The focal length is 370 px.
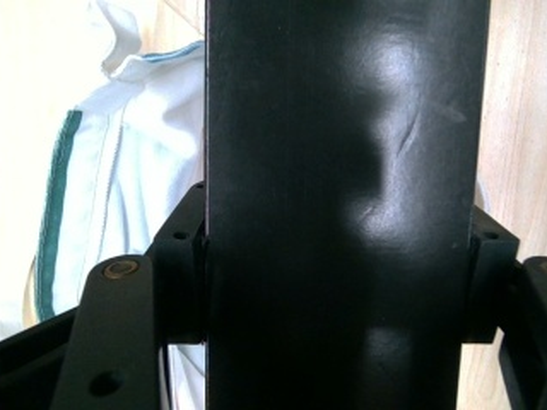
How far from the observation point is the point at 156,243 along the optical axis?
0.078 metres

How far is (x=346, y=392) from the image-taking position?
0.253 ft

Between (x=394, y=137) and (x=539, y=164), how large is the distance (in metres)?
0.225

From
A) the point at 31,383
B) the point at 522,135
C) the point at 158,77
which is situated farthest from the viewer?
the point at 522,135

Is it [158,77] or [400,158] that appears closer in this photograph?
[400,158]

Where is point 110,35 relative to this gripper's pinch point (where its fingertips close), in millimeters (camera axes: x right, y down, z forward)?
(-94, -83, 69)

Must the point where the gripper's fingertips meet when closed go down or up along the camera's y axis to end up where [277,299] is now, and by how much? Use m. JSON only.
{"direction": "down", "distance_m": 0.017}

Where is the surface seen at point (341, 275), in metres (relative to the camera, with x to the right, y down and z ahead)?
(0.014, 0.014, 0.074)

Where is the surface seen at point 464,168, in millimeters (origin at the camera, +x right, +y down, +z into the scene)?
(37, -7, 70)

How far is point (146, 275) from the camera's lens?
7.2 centimetres

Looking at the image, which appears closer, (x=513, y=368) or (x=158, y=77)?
(x=513, y=368)

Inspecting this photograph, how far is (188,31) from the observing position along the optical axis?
27.9 centimetres

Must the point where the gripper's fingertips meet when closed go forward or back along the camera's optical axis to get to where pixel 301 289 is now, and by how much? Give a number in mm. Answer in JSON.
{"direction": "back", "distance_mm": 36}

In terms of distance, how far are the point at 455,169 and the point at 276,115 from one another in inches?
1.43

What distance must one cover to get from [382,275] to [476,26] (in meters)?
0.050

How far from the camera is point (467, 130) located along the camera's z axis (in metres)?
0.069

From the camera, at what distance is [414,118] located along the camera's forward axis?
0.069 meters

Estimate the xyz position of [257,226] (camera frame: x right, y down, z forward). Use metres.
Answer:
(-0.003, 0.004, 0.074)

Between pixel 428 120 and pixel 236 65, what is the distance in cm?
3.8

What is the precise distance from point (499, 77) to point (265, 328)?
0.800ft

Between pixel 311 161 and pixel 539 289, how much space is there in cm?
4.7

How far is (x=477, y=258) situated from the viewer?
75mm

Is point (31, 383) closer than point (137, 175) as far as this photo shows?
Yes

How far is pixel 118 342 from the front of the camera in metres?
0.055

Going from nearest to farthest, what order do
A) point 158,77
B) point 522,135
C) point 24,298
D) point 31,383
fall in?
1. point 31,383
2. point 158,77
3. point 522,135
4. point 24,298

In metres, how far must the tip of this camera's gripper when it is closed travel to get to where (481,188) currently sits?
0.182

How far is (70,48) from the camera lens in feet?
0.991
